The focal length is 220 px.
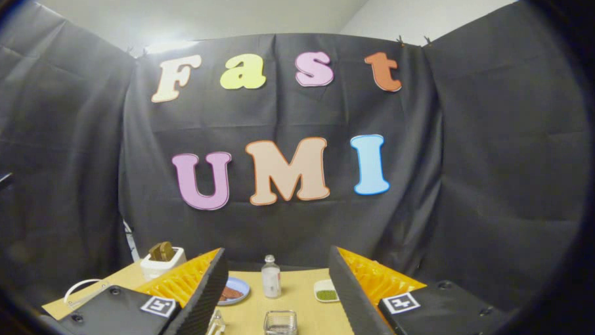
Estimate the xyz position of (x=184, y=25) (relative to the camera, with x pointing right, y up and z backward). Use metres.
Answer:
(-1.306, 1.957, -1.749)

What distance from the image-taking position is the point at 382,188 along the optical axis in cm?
95.3

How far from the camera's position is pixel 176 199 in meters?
0.905

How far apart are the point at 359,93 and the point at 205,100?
2.552 ft

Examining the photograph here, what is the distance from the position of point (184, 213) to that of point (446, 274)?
1.368m

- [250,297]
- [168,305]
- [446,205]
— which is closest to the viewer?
[168,305]

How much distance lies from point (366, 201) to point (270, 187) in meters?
0.444

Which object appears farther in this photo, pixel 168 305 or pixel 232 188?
pixel 232 188

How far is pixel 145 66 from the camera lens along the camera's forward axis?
95.5 cm

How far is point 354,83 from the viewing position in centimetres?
100.7

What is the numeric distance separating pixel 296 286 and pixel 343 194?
49.4 cm

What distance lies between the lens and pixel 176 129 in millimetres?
934

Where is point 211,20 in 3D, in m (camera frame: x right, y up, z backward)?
(-0.977, 2.010, -1.816)

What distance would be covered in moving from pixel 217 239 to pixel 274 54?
1114 mm

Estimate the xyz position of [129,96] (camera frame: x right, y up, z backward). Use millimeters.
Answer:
(-988, 493, -924)

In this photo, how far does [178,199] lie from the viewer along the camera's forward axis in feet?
2.973

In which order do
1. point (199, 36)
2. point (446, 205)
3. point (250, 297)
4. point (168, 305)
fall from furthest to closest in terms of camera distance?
point (199, 36) → point (446, 205) → point (250, 297) → point (168, 305)

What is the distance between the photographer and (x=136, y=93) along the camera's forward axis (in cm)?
92.7

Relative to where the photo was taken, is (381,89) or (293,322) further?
(381,89)

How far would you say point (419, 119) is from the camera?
3.214 feet

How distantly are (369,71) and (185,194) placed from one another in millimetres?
1188

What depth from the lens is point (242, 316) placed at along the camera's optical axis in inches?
19.15

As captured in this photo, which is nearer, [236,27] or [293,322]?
[293,322]
